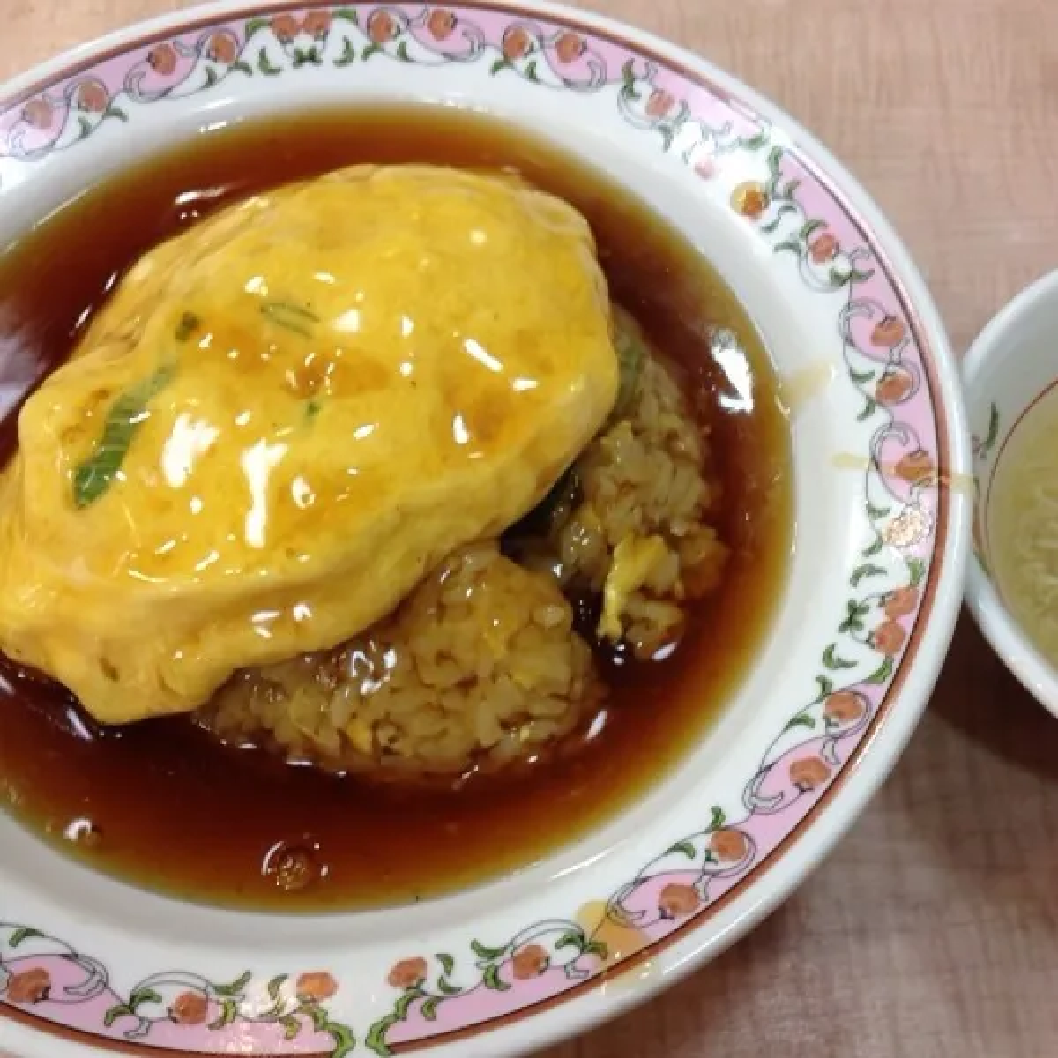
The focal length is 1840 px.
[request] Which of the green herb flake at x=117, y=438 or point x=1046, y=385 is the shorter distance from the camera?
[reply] the green herb flake at x=117, y=438
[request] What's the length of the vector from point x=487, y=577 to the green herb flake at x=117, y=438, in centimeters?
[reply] 8.3 cm
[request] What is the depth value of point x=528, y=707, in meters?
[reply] 0.404 m
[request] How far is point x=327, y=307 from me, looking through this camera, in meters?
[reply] 0.369 m
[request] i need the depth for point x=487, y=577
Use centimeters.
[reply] 39.3 cm
